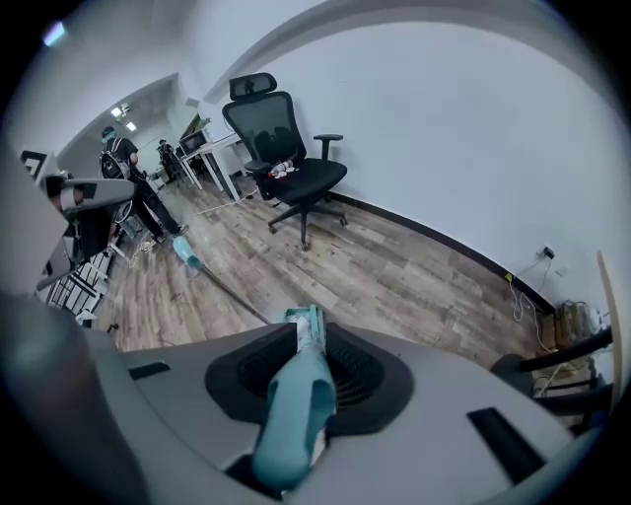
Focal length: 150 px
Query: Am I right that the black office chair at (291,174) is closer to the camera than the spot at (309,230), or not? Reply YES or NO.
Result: YES
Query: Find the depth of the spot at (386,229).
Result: about 111.9 centimetres
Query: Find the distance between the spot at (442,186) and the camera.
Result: about 71.3 centimetres
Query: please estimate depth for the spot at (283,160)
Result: about 104.0 centimetres
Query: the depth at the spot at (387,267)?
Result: about 91.6 centimetres
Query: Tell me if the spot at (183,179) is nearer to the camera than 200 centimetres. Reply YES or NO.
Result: NO
